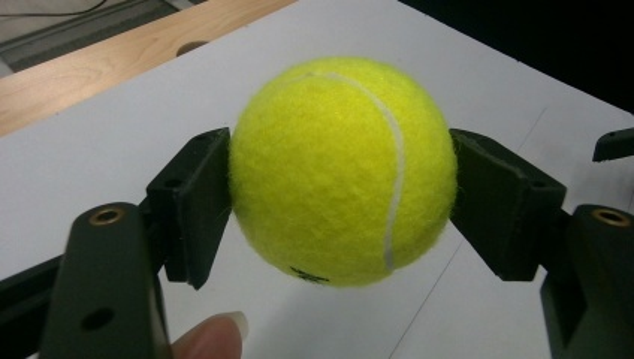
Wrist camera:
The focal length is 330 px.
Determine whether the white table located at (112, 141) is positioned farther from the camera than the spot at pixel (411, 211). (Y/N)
Y
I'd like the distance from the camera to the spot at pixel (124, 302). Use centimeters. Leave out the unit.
5.2
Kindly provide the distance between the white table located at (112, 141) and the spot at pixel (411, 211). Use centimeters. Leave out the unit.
24.6
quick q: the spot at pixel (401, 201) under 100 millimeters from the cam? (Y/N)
Y
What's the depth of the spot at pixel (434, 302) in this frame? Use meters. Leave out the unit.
0.203
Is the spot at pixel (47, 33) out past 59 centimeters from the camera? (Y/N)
Y
